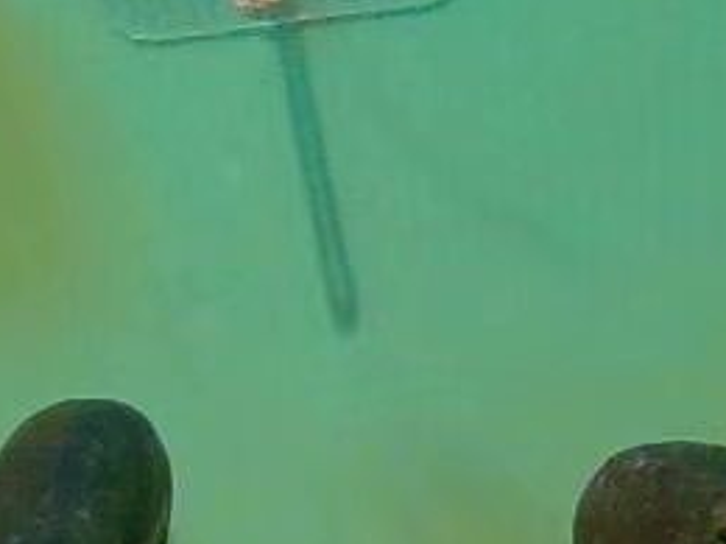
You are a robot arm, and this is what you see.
front-most of the point at (37, 210), the point at (665, 160)	the point at (665, 160)
the point at (342, 71) or the point at (104, 260) farther away	the point at (104, 260)
camera range gap the point at (400, 316) over the point at (43, 514)	3.8 inches
the point at (261, 414) depth (from camera)	7.3 inches
